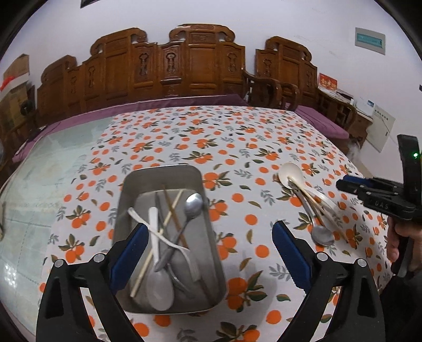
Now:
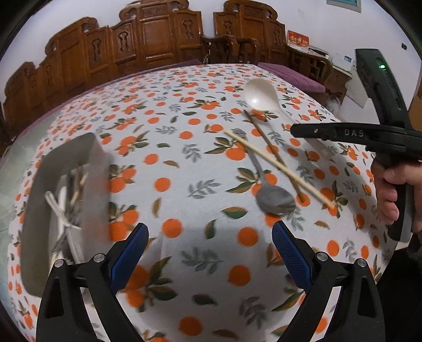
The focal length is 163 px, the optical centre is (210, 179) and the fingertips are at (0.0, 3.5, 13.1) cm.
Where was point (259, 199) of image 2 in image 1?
[312, 235]
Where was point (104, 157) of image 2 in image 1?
[204, 190]
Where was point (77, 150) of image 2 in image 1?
[169, 176]
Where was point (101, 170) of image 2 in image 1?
[204, 202]
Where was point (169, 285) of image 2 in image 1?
[261, 290]
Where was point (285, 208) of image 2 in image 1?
[327, 242]
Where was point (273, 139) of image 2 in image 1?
[317, 192]
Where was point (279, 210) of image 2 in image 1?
[324, 243]
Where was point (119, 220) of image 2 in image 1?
[219, 244]
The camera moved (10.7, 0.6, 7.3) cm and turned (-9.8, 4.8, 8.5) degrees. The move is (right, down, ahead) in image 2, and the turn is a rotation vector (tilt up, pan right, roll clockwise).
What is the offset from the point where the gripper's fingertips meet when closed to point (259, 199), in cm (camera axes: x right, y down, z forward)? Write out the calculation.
Match in image 1: (312, 235)
Lens distortion: too large to triangulate
Depth by eye ≈ 17.4 cm
Right of the camera ≈ 5.4 cm
Down from the camera ≈ 2.3 cm
Offset = (right, down, depth) - fingertips = (5.4, 2.3, 17.4) - (0.0, 3.5, 13.1) = (5.4, -1.2, 4.3) cm
Between the fingers? no
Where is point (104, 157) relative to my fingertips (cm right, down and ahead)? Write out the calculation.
Match in image 1: (204, 190)
Lens distortion: too large to triangulate
Depth by eye ≈ 18.8 cm
Right of the camera ≈ -14.6 cm
Down from the camera ≈ -2.9 cm
Offset = (right, down, depth) - fingertips = (-14.6, -2.9, 18.8) - (0.0, 3.5, 13.1) = (-14.6, -6.4, 5.7) cm
Between the fingers? no
